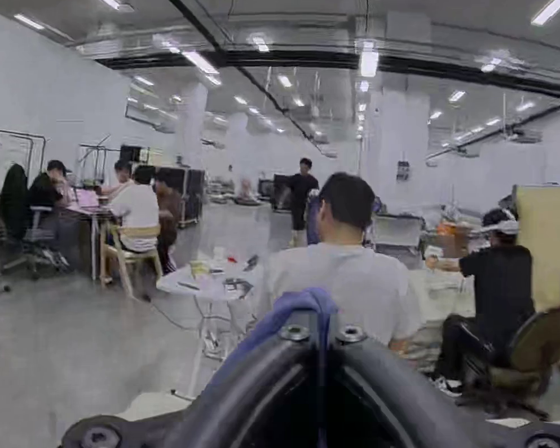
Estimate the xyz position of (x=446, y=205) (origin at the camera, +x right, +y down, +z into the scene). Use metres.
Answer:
(3.402, -0.300, 5.990)

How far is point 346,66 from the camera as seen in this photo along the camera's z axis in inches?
212.44

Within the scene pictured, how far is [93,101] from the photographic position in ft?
16.265

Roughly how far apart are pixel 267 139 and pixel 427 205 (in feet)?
12.846

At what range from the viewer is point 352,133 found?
283.55 inches

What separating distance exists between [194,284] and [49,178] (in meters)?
2.597

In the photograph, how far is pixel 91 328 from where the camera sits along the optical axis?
219.3 centimetres

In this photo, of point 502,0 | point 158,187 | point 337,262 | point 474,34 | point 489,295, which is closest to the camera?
point 337,262

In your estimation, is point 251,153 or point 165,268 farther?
point 251,153

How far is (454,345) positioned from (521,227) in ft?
5.562

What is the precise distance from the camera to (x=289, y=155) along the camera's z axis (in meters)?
7.380

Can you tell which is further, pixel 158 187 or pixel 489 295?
pixel 158 187

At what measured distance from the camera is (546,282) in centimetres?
198.4

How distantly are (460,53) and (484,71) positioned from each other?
0.696 m

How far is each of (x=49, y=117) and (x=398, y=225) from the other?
6.278 m

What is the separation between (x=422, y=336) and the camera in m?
1.757

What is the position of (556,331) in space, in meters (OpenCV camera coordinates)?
(1.197, 0.553, 1.036)

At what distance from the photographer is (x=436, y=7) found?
4.951m

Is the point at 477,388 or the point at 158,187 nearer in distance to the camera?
the point at 477,388

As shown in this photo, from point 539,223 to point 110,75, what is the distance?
707.3 cm

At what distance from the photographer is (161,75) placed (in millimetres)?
6902

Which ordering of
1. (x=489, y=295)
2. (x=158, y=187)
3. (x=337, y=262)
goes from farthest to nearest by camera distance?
(x=158, y=187) → (x=489, y=295) → (x=337, y=262)

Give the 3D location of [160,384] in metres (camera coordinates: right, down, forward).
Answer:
(-0.736, 0.979, 1.742)
